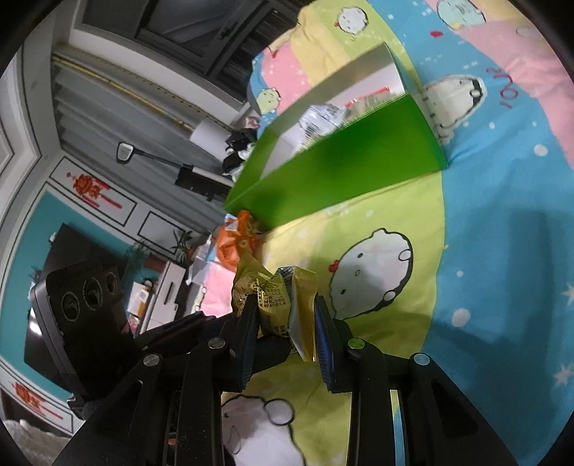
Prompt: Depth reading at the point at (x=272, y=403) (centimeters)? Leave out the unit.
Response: 14.2

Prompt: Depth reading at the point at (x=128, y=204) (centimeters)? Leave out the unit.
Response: 193.4

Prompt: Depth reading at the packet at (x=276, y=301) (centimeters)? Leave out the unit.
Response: 11.5

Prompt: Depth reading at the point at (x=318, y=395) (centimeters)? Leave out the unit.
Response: 12.6

